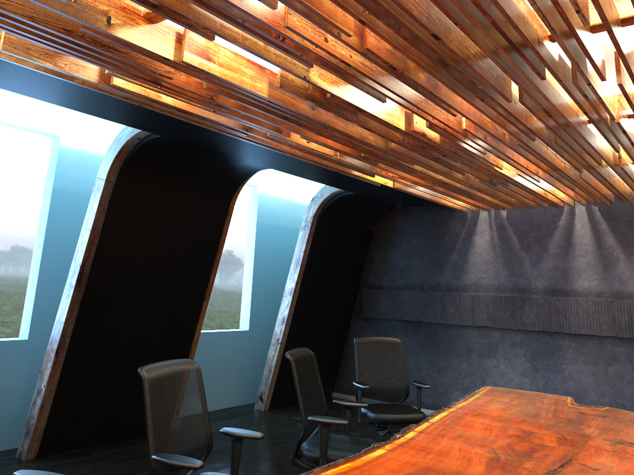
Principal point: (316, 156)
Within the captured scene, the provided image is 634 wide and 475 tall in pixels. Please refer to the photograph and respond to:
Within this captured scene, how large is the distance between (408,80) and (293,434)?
5.05 metres

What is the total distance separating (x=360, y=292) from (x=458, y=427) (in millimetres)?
5304

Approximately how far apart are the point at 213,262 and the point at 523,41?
4755 millimetres

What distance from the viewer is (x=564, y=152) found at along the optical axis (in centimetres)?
476

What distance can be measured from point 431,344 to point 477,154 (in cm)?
435

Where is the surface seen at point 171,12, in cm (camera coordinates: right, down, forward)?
(-69, -68, 256)

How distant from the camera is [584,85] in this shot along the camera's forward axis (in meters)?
3.26

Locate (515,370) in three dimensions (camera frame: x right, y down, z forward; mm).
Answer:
(2667, 2888, 7298)

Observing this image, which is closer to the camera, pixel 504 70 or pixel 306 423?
pixel 504 70

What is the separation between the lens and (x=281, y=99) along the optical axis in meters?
3.70

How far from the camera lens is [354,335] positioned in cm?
890

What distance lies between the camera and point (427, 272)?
837 cm

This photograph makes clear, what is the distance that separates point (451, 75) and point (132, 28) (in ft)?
5.82

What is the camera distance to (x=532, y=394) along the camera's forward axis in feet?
16.9

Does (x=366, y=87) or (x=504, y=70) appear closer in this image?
(x=504, y=70)

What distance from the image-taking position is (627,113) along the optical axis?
13.5 ft

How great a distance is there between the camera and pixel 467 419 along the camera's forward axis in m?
4.00

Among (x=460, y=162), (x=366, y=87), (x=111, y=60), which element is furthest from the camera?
(x=460, y=162)

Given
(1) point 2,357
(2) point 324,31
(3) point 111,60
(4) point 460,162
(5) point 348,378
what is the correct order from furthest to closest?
(5) point 348,378, (1) point 2,357, (4) point 460,162, (3) point 111,60, (2) point 324,31

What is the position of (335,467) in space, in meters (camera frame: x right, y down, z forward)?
(0.09, 1.59, 2.77)

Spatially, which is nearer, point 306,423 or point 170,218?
point 306,423

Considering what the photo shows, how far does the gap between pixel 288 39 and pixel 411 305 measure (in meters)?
6.49

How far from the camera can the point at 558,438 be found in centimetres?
356
